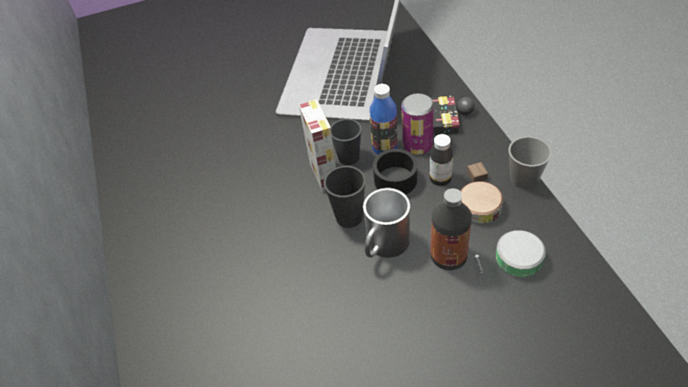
- Depth-wise, how much farther is the laptop at (338,71) than the can at (520,253)? Answer in meters. Leave out the unit.
= 0.421
- Check: the bottle at (441,161) nearer than 3 m to camera?
= yes
- Can you tell if the box at (318,140) is more than 0.55 m away from the camera?
= yes
- camera to pixel (340,219) distance pls
Answer in meters. Leave out the unit.
= 1.204
- I need to know which of pixel (545,233) and pixel (439,130) is farther from the camera.
= pixel (439,130)
